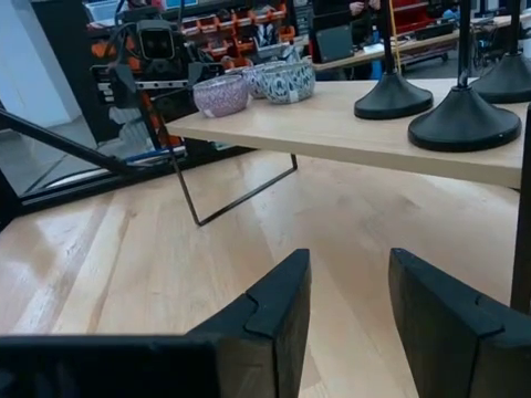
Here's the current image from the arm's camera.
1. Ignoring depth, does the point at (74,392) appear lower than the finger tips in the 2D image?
yes
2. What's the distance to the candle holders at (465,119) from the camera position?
about 21.4 cm
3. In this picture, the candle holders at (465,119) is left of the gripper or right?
right
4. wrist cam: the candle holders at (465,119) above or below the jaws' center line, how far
up: 2.6 cm
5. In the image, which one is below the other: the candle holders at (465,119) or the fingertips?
the fingertips
